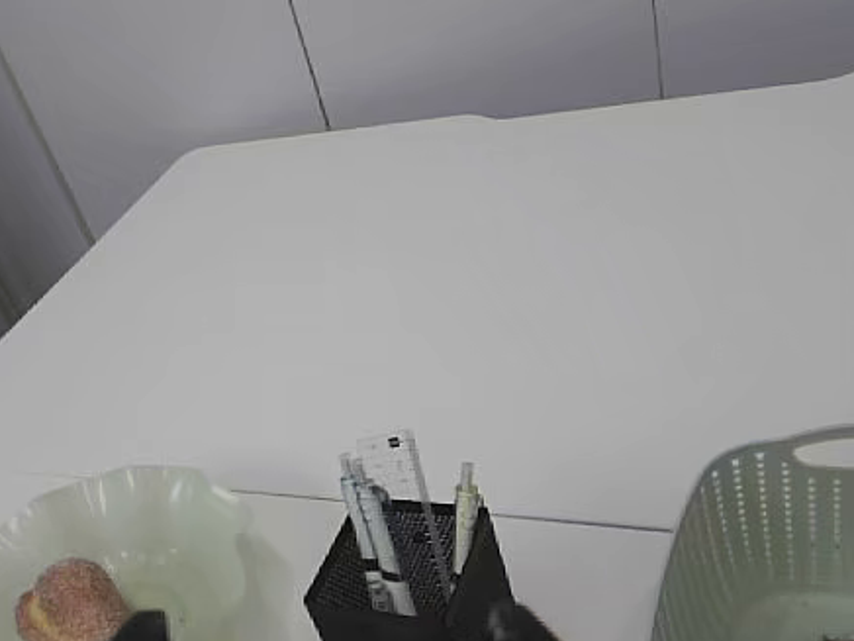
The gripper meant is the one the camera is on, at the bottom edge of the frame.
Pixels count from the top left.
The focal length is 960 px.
With the gripper as reference, the ruler near 398,477 sits to the right.
The remaining forward travel before the fingers are even with the ruler near 398,477 is 13 inches.
